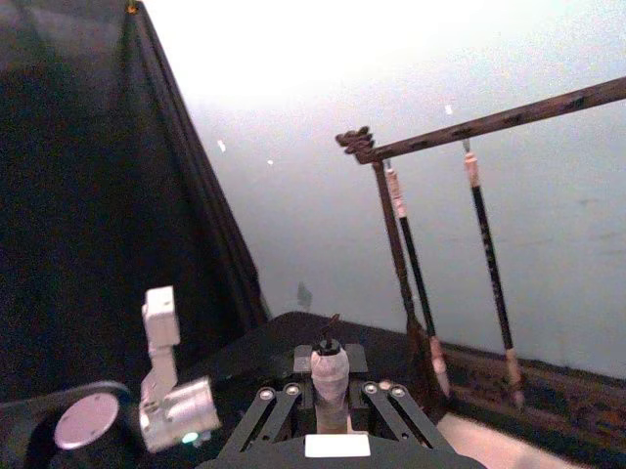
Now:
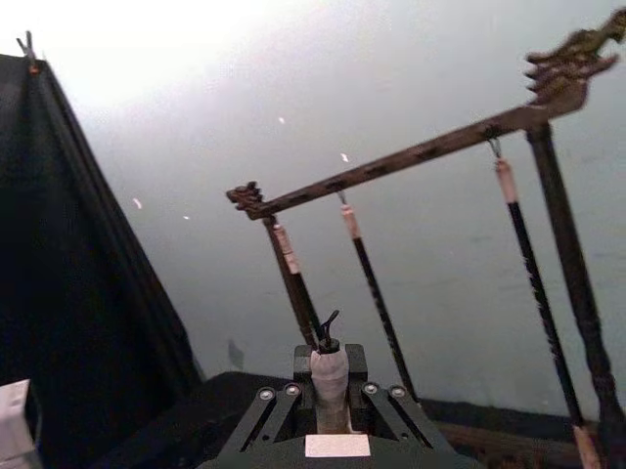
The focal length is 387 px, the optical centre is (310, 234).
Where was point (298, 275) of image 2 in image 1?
[405, 219]
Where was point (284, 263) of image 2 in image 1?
[389, 207]
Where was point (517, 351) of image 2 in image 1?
[609, 316]
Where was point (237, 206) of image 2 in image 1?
[346, 150]
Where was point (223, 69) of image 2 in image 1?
[326, 13]
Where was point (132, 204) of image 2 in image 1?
[216, 146]
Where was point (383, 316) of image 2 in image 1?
[491, 263]
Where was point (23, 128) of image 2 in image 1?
[122, 67]
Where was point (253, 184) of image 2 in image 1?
[366, 129]
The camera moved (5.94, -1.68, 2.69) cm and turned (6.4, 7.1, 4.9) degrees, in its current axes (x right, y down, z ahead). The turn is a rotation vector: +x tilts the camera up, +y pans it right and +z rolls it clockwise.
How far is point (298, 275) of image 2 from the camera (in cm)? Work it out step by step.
In image 1: (405, 219)
Lens distortion: small
Without the rotation = (405, 219) rotated by (-6.4, -7.1, -4.9) degrees = (356, 256)
Parallax in x = 356 - 298 = 58 px
Pixels from centre = 356 - 310 = 46 px
Depth = (focal length * move right - pixels from centre * move ahead) / parallax = (387 * 5.94 - 46 * 2.69) / 58 = (2298.78 - 123.74) / 58 = 2175.04 / 58 = 37.5 cm
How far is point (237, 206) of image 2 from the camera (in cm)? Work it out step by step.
In image 1: (346, 150)
Lens distortion: small
Without the rotation = (346, 150) rotated by (-6.4, -7.1, -4.9) degrees = (292, 194)
Parallax in x = 292 - 237 = 55 px
Pixels from centre = 292 - 310 = -18 px
Depth = (focal length * move right - pixels from centre * move ahead) / parallax = (387 * 5.94 - (-18) * 2.69) / 55 = (2298.78 - (-48.42)) / 55 = 2347.2 / 55 = 42.7 cm
